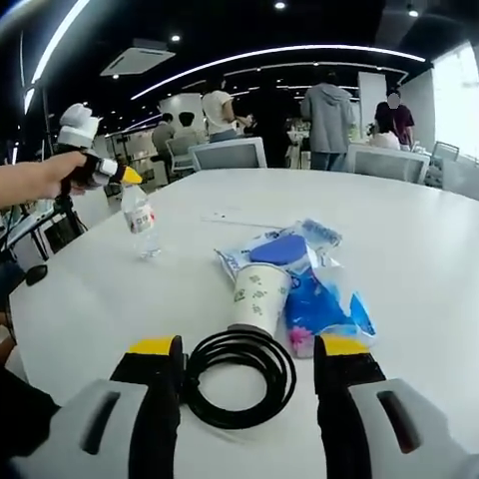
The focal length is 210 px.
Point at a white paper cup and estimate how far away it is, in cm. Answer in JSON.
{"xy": [261, 284], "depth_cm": 23.8}
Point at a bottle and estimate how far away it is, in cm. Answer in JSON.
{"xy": [136, 207], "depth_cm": 36.0}
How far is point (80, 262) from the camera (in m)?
0.456
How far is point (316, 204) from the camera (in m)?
0.580
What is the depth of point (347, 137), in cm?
161.0
